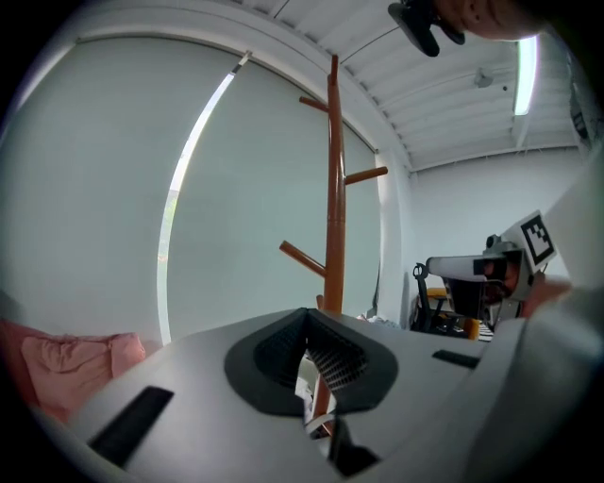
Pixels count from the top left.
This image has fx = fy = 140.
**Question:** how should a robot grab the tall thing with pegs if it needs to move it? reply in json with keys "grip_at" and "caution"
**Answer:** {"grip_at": "the main upright pole, between the pegs", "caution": "keep it upright and move slowly so it doesn't tip or knock the pegs into anything"}

**Question:** What's the distance between the surface at (x=426, y=236) and the coat rack @ (x=335, y=188)?
**Answer:** Approx. 238.5 cm

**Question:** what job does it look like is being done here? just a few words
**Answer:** maybe hanging something on a coat rack

**Question:** Under 200 cm from the camera, the surface at (x=370, y=241)?
**Answer:** Yes

**Question:** Judging by depth only, is the surface at (x=270, y=137) nearer to the viewer than the surface at (x=426, y=236)?
**Answer:** Yes

**Question:** Quick one: the surface at (x=216, y=310) or the coat rack @ (x=335, y=188), which is farther out from the camera?
**Answer:** The surface at (x=216, y=310)

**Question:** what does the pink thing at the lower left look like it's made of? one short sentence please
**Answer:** it looks like it's made of soft fabric.

